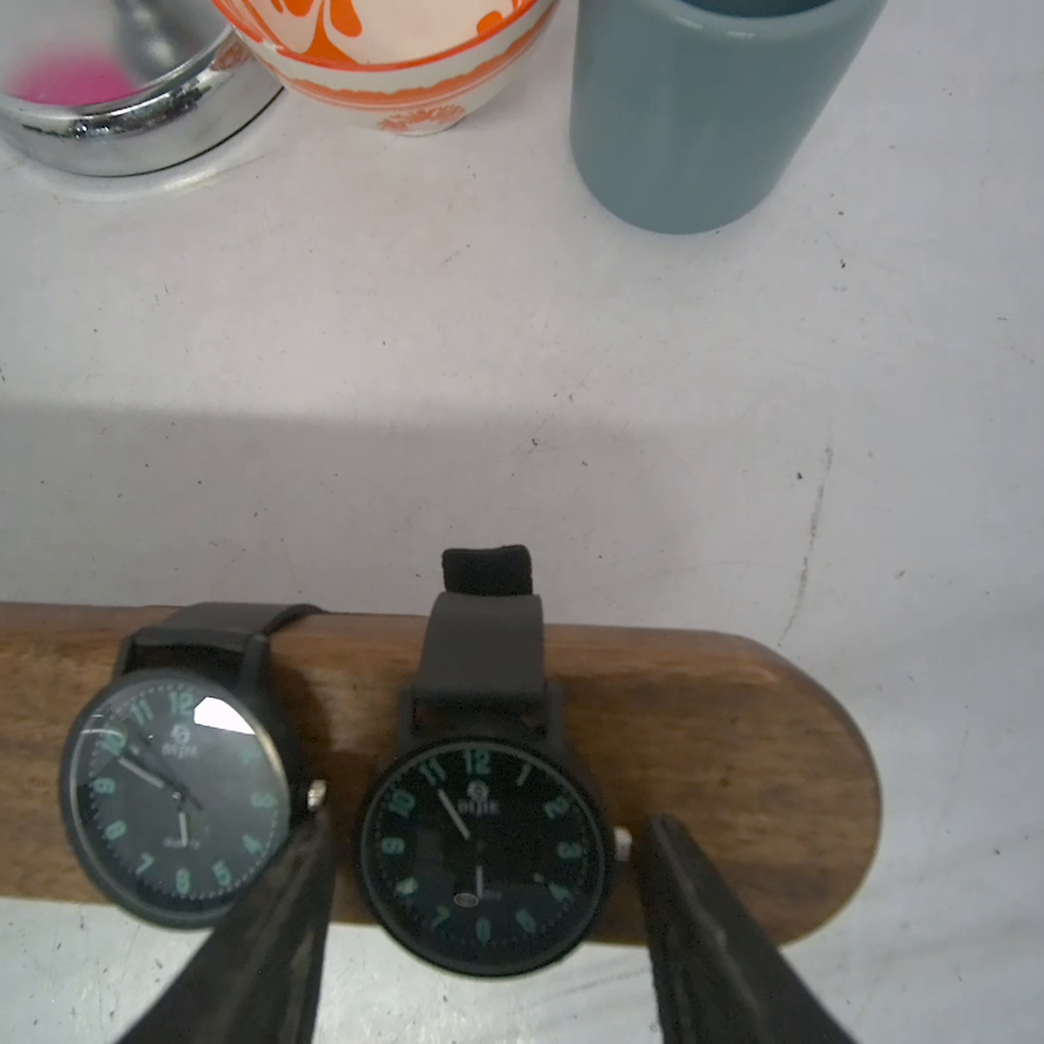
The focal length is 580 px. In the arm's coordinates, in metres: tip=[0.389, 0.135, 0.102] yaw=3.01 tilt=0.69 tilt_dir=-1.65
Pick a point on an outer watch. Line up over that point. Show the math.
Outer watch: at (485, 855)
Spot straight below the gripper: (485, 855)
Error right in the picture ~ 0.001 m
Error up in the picture ~ 0.001 m
Picture right, in the arm's axes = (cos(yaw), sin(yaw)) = (cos(3.01), sin(3.01)) = (-0.991, 0.131)
Picture up, in the arm's axes = (-sin(yaw), cos(yaw)) = (-0.131, -0.991)
Move = error right * picture right + error up * picture up = 0.001 * (-0.991, 0.131) + 0.001 * (-0.131, -0.991) = (-0.001, -0.001) m
Goal = tip + move = (0.389, 0.135) + (-0.001, -0.001) = (0.388, 0.134) m
Distance to move = sqrt((-0.001)**2 + (-0.001)**2) = 0.001 m
Lined up before moving (within 0.02 m)? 0.001 < 0.02, so yes
